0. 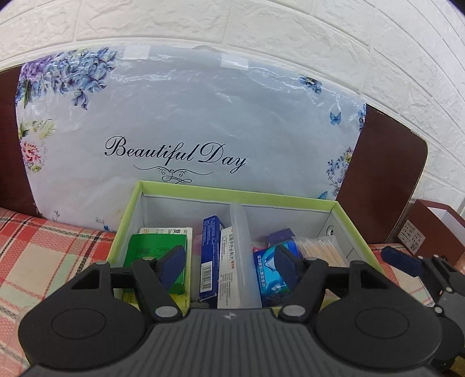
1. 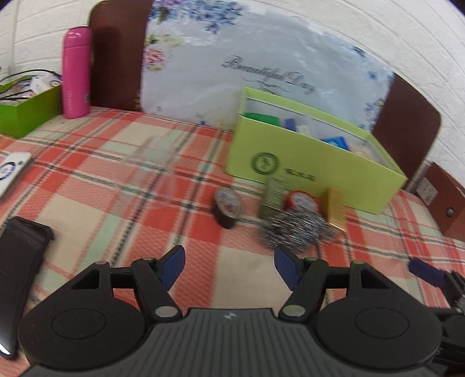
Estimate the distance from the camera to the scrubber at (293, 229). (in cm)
20.4 cm

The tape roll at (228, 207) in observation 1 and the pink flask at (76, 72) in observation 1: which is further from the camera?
the pink flask

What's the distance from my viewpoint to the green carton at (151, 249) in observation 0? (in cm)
19.9 cm

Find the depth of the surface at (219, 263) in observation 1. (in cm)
19.6 cm

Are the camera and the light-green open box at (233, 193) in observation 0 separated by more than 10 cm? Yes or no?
yes

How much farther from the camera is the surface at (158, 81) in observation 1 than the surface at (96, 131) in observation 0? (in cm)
14.7 cm

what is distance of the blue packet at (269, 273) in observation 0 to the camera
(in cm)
20.6 cm

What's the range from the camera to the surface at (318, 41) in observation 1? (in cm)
28.4 cm

